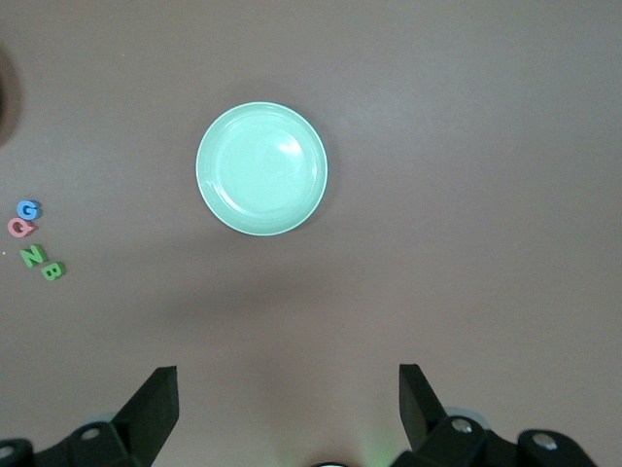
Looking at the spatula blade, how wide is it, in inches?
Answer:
I don't see the spatula blade anywhere in the frame.
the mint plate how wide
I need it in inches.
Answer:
7.9 inches
